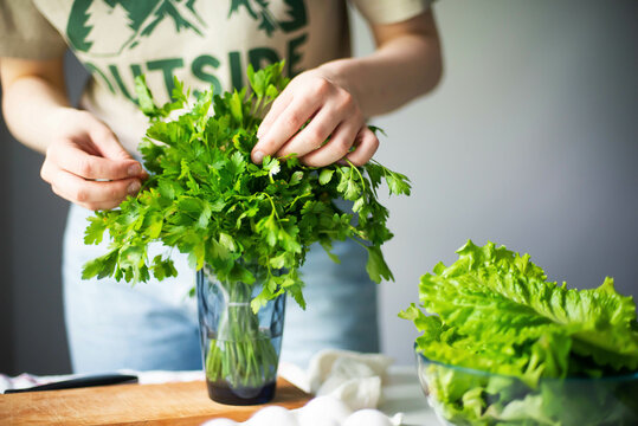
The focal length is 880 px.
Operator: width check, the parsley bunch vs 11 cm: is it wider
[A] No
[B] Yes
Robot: B
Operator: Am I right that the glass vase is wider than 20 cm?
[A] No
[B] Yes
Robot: A
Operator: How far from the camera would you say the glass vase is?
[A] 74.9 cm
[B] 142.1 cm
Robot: A
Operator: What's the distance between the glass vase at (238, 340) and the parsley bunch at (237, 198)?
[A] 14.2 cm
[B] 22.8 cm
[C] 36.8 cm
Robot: A
